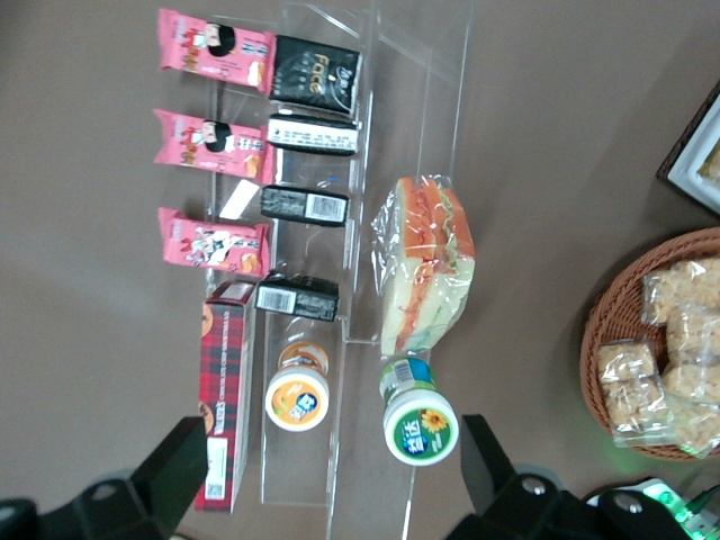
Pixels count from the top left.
1. How far away from the viewer does pixel <291, 295> sit?
38.1 cm
2. depth of pixel <414, 295>
29.3 cm
3. From this vantage point, how far off is pixel <605, 444>?
58.9 cm
4. Is pixel <338, 271> at a shallower depth than pixel <225, 422>? (yes/no)
no
5. Could you estimate how far pixel <186, 312> is from the camera?
53.0 cm
6. What's the camera's distance to pixel <278, 351>?
50.7 cm
7. Between pixel <338, 271> and pixel <605, 444>, what's the distance?
43.9 cm
